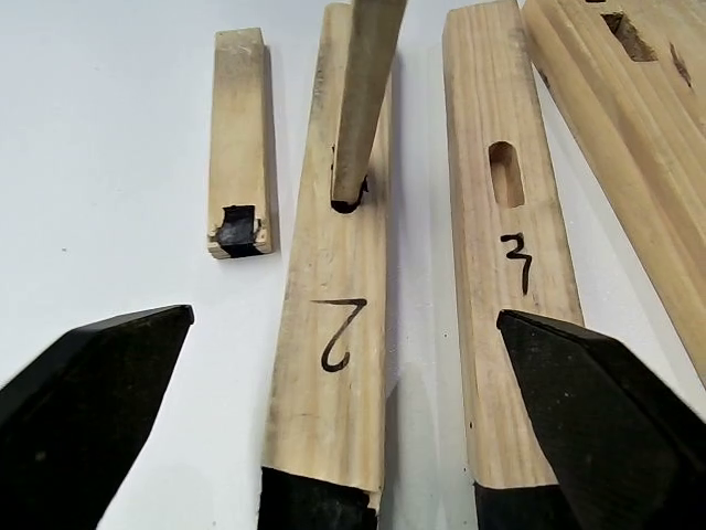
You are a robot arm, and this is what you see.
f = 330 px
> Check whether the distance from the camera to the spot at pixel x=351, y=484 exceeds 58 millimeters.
yes
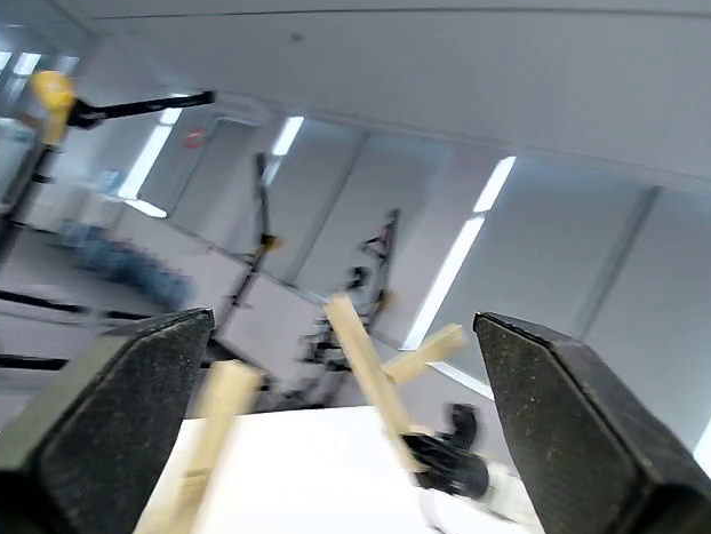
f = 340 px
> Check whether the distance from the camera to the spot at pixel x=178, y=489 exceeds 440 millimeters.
no
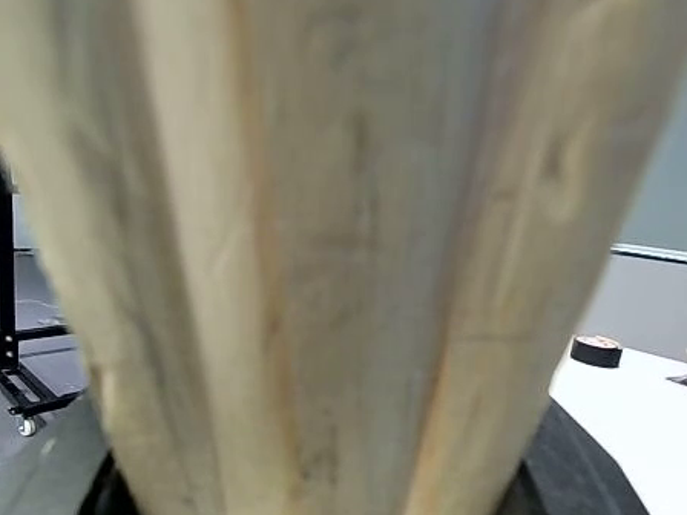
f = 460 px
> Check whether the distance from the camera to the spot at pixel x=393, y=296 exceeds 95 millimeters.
no
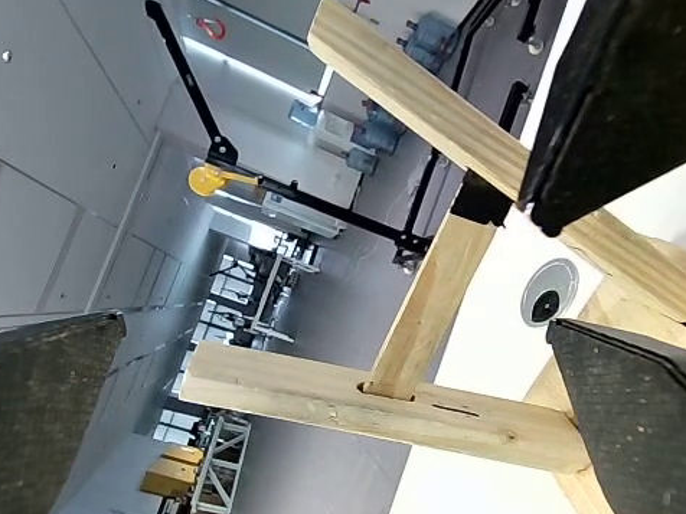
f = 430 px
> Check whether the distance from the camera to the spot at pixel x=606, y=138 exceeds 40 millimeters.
yes
